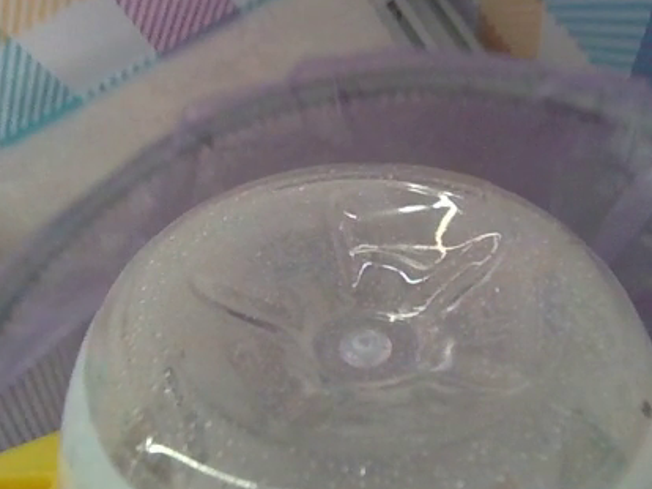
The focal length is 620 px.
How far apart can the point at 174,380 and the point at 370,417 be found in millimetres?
23

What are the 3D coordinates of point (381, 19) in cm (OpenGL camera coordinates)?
(4.9, 19.4, -52.4)

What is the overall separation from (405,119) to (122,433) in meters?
0.129

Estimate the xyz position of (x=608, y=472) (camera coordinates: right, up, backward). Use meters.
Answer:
(0.028, -0.023, -0.062)

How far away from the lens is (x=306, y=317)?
8.7 centimetres

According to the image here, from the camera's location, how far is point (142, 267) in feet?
0.294

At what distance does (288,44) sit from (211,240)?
47.8 centimetres

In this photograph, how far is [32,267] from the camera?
18.7cm

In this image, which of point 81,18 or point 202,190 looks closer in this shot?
point 202,190

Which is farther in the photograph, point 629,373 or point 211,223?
point 211,223

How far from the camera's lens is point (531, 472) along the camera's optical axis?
0.200ft

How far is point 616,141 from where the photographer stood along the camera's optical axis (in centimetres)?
14.6

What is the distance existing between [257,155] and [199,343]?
0.115 meters

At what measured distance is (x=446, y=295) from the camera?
8.8 centimetres

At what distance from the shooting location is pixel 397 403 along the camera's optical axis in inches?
2.87

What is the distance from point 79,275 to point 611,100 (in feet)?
0.508

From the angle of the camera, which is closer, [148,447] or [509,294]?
[148,447]

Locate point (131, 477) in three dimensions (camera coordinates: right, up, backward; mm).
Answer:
(-19, -23, -63)

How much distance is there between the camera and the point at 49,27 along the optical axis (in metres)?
0.520

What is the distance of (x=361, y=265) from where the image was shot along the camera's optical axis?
0.093m

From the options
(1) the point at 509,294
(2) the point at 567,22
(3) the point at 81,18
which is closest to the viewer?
(1) the point at 509,294

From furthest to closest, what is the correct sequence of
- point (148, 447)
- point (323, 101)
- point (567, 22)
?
1. point (567, 22)
2. point (323, 101)
3. point (148, 447)
